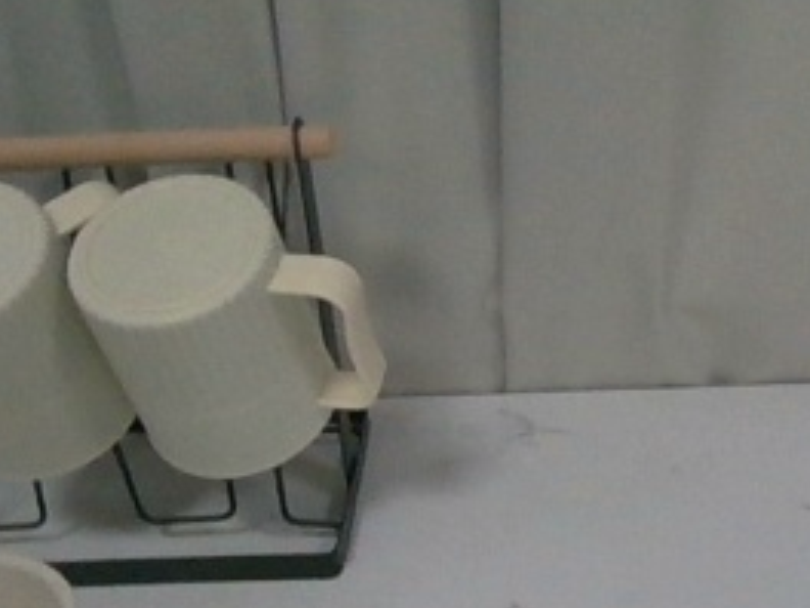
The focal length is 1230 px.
Question: Grasp planning: width of the cup near (194, 299)? Roughly is fine. Use a full sentence.
Answer: The width across the cup near (194, 299) works out to 87 millimetres.

